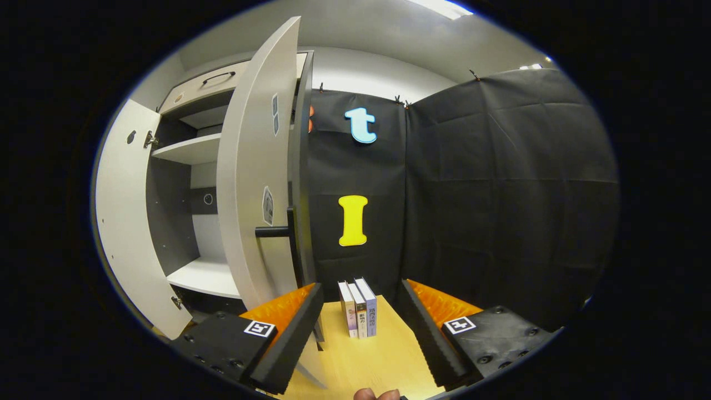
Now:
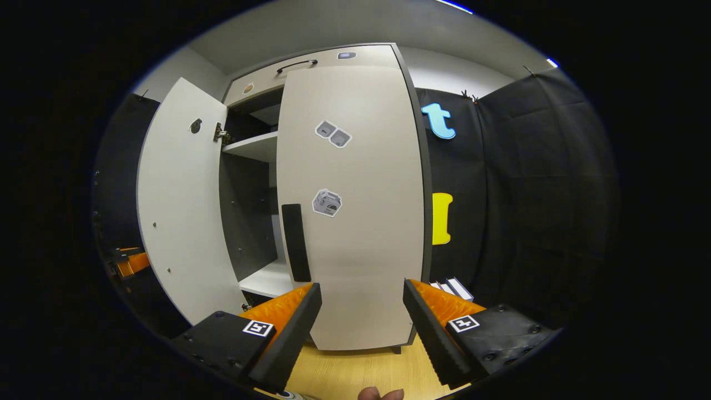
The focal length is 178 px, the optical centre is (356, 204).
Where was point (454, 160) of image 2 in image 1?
[372, 164]
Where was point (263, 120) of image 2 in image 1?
[191, 125]
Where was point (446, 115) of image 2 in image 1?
[370, 120]
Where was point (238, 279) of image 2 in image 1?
[165, 273]
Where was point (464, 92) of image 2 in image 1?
[397, 97]
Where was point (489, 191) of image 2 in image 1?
[407, 193]
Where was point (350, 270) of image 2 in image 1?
hidden
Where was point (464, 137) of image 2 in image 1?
[386, 141]
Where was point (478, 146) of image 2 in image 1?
[400, 150]
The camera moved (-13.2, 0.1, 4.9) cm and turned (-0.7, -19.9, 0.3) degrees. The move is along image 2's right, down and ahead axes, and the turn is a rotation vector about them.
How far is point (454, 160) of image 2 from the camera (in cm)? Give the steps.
Same point in image 1: (372, 164)
Lens distortion: too large to triangulate
Depth by eye ≈ 90.9 cm
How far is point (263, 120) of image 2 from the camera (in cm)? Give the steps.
Same point in image 1: (191, 125)
Lens distortion: too large to triangulate
Depth by eye ≈ 56.1 cm
